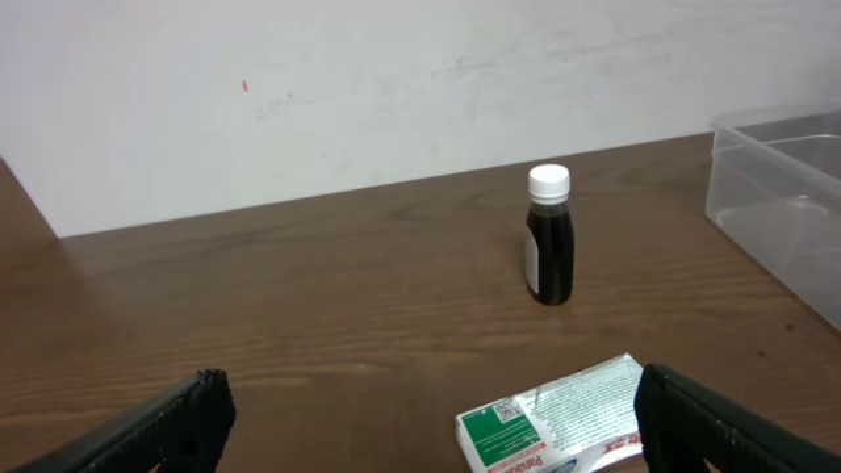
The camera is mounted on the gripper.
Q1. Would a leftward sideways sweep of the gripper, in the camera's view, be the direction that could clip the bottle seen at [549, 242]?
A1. No.

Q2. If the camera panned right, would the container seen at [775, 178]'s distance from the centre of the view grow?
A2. No.

